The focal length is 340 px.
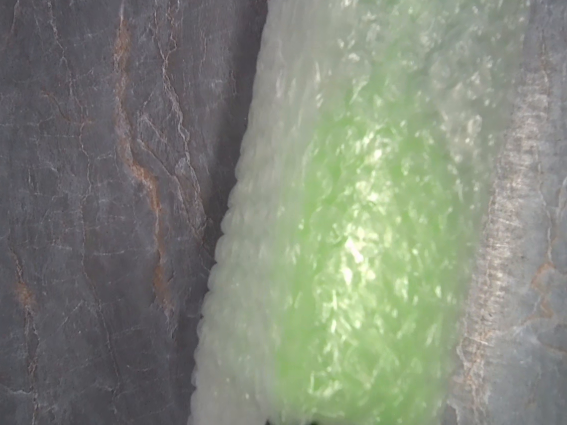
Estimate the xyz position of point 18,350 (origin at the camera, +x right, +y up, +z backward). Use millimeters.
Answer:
(-178, -87, -220)

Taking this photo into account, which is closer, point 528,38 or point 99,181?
point 528,38

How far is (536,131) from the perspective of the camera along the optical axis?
0.554ft

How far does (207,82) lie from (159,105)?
0.03m

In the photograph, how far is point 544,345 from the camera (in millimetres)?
161

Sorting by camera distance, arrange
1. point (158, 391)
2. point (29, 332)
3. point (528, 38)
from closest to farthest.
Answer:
point (528, 38) → point (158, 391) → point (29, 332)

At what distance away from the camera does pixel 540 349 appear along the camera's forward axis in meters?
0.16

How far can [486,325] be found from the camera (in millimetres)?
167

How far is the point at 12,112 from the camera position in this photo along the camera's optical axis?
0.23 metres

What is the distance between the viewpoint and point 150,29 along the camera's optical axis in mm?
214

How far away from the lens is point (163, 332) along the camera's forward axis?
0.20 metres

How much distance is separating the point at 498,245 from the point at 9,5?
1.082ft

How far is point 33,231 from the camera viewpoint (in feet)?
0.73

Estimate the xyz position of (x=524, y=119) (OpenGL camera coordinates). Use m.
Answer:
(0.118, 0.042, -0.170)

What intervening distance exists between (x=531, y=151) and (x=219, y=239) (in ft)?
0.54

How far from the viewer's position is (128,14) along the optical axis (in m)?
0.22

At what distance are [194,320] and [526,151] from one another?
0.641 ft

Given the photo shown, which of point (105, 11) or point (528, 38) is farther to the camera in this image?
point (105, 11)

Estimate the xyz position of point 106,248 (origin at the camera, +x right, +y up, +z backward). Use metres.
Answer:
(-0.111, -0.022, -0.211)

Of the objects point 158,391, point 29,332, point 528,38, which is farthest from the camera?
point 29,332

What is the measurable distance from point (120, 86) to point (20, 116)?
2.98 inches

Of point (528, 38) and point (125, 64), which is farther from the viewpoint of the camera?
point (125, 64)

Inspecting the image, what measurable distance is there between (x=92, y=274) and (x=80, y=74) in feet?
0.39
